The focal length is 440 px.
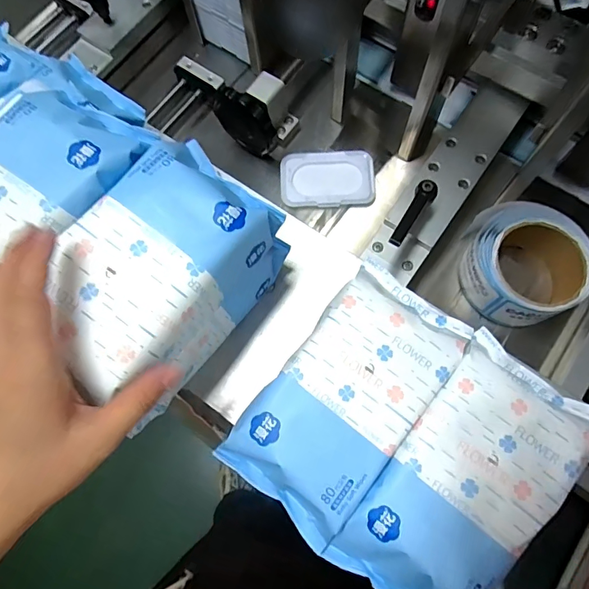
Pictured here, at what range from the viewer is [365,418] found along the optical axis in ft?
0.964

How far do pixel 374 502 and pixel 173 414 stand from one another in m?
0.565

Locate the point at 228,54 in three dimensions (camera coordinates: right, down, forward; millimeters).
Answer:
(-79, -286, 524)

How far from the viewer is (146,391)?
0.254m

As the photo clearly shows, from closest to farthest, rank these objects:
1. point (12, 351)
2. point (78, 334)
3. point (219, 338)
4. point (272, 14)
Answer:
1. point (12, 351)
2. point (78, 334)
3. point (219, 338)
4. point (272, 14)

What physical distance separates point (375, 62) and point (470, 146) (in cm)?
17.8

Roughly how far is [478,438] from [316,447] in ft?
0.351

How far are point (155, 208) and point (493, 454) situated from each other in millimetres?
269

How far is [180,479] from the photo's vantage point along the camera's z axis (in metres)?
0.760

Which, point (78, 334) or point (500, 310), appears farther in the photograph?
point (500, 310)

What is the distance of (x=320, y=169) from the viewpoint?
0.466 meters

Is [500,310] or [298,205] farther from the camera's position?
[298,205]

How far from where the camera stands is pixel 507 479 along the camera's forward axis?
11.04 inches

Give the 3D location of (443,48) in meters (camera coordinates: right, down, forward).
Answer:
(0.113, -0.187, 0.334)

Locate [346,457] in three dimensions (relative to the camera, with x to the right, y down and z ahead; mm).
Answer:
(34, 107, 289)

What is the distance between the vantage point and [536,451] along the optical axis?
286mm

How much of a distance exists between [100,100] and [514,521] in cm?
46.0

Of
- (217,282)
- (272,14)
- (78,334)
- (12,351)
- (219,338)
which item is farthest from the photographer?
(272,14)

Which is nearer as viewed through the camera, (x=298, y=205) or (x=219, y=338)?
(x=219, y=338)

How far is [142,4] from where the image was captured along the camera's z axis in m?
0.486

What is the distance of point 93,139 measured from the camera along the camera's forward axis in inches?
11.63

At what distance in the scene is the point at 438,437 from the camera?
0.956 ft

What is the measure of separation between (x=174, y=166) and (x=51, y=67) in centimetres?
21.1
